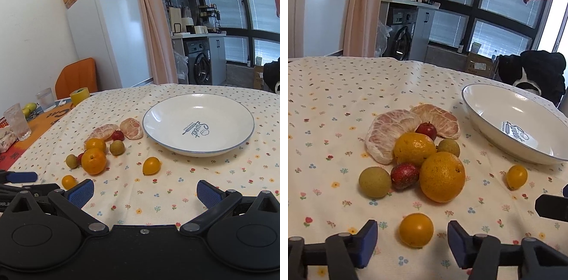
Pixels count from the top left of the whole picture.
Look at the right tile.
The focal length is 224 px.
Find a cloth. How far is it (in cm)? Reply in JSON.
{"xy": [295, 140], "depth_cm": 21.4}
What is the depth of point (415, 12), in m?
1.685
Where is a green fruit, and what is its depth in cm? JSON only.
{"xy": [375, 181], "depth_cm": 18.1}
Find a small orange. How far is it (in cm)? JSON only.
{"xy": [416, 230], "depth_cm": 15.6}
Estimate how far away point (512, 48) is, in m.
2.300
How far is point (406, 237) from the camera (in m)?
0.157
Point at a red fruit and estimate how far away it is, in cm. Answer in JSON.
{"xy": [404, 175], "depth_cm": 19.1}
